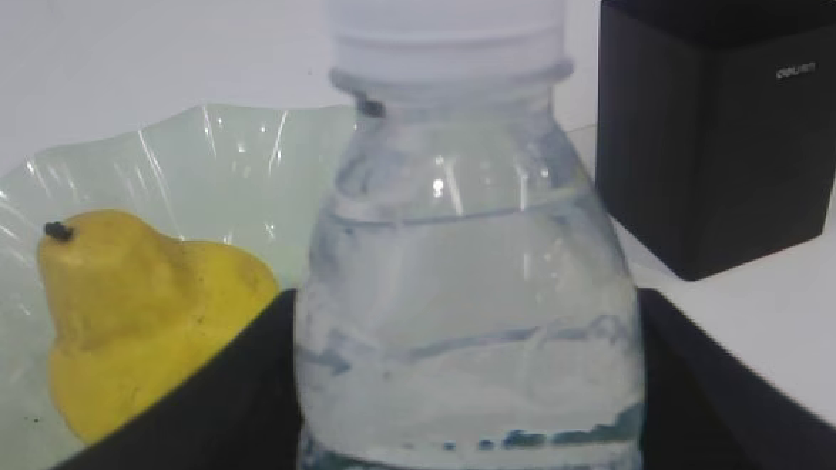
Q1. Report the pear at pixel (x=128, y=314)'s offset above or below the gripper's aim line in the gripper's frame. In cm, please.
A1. Move the gripper 4.1 cm down.

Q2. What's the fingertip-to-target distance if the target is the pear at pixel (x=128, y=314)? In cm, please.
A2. Around 12.5 cm to the pear at pixel (x=128, y=314).

